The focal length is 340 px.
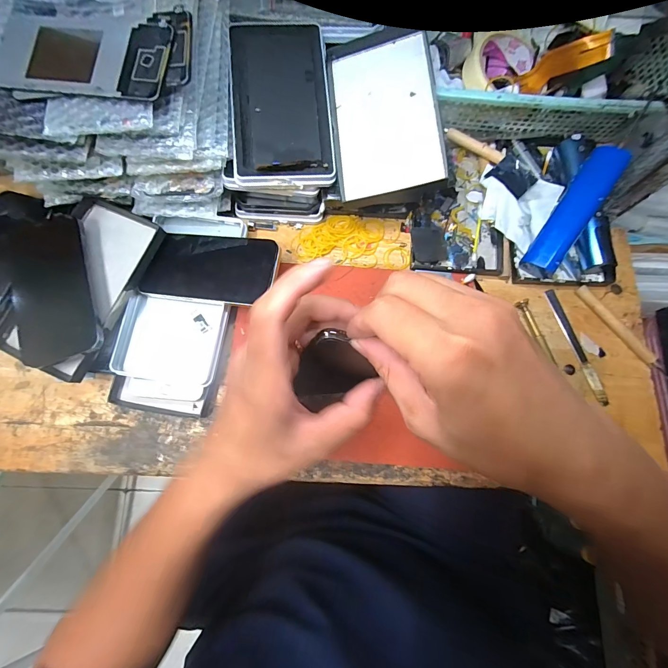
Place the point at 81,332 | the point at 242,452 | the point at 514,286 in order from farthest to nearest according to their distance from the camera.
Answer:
1. the point at 514,286
2. the point at 81,332
3. the point at 242,452

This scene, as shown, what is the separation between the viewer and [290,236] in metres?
0.393

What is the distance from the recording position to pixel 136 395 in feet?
1.142

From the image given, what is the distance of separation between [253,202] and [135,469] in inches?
12.12

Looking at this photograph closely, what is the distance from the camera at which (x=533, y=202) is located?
0.384 m

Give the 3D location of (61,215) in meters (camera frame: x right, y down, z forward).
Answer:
(-0.280, -0.121, 0.348)

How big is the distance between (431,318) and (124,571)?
282mm

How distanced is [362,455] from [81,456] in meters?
0.282

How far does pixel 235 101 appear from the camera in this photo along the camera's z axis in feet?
1.118

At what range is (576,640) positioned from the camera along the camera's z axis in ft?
1.984

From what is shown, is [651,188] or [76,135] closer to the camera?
[76,135]

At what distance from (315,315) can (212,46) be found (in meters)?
0.297

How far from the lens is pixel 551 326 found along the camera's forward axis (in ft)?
1.196

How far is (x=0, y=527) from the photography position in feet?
3.113

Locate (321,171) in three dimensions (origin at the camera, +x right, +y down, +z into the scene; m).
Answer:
(-0.012, -0.160, 0.334)

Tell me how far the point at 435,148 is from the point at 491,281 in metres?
0.151

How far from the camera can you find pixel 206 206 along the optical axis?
362mm

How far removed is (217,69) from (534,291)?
392mm

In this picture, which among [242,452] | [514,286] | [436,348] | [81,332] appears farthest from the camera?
[514,286]

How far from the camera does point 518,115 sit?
0.366m

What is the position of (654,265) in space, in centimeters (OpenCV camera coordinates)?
(44.4, -9.6, 47.2)

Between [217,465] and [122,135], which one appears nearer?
[217,465]
